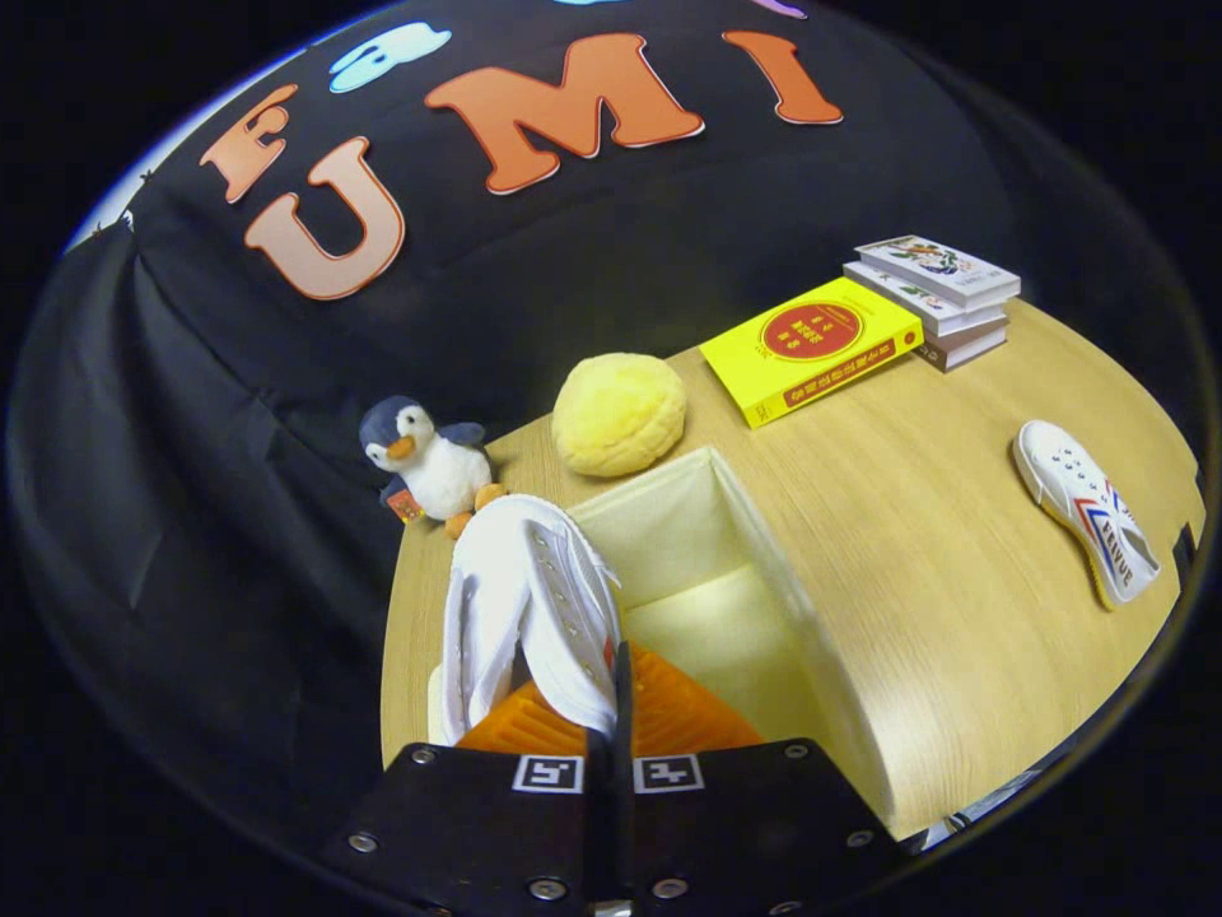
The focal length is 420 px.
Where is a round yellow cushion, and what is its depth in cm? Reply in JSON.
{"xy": [619, 414], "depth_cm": 43.5}
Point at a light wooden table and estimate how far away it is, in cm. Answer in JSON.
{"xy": [952, 599], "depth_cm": 23.1}
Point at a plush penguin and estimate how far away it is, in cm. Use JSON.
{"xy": [427, 460], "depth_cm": 52.3}
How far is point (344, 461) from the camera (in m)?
0.84
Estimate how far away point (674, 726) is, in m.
0.09
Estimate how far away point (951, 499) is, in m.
0.29
